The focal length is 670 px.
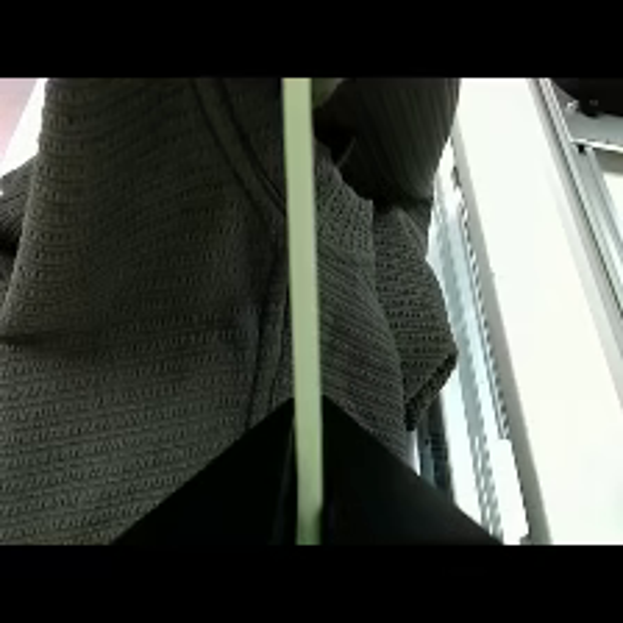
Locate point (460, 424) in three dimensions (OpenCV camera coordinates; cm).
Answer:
(8.1, 4.9, 32.1)

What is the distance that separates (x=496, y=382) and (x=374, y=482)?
277 millimetres

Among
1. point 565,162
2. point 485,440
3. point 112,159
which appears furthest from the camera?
point 565,162

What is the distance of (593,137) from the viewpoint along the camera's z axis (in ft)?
1.496

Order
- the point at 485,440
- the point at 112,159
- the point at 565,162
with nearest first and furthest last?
the point at 112,159, the point at 485,440, the point at 565,162

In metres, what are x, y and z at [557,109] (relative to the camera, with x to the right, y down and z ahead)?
(0.189, -0.151, 0.474)

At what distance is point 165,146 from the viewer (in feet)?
0.553

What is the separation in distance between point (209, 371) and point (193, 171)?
0.064 meters

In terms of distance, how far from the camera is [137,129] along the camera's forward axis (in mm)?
162

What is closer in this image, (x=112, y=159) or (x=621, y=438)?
(x=112, y=159)

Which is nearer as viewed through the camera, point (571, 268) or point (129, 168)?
point (129, 168)

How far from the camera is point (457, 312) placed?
0.361 meters

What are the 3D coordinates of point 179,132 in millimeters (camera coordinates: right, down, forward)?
(-28, -48, 168)

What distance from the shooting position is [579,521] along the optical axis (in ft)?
0.982

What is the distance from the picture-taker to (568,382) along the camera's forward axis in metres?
0.345

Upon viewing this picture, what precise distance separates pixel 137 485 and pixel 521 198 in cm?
32.5

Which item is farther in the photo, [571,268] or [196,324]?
[571,268]

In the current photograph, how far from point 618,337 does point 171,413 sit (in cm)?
27.3

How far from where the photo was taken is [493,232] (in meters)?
0.402

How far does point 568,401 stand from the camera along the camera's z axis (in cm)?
33.7

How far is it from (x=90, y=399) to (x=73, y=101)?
9.0 centimetres

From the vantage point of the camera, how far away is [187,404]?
20.5 centimetres

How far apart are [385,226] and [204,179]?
0.292 feet
